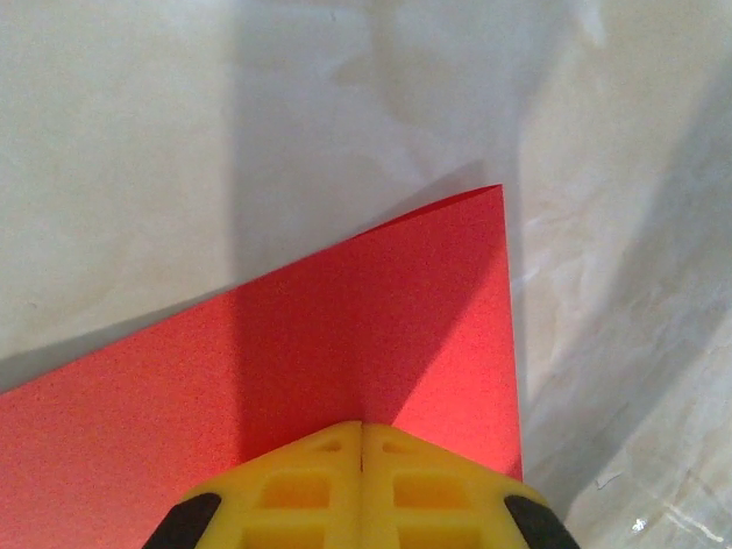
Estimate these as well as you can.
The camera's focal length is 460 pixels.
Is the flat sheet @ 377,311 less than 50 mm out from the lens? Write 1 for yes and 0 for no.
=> 0
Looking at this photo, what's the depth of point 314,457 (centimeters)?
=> 7.5 cm.
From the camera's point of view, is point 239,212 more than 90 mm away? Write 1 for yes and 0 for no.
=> 0
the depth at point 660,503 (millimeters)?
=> 197 mm.
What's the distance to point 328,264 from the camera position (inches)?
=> 3.0 in.
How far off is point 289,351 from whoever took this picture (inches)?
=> 3.1 in.
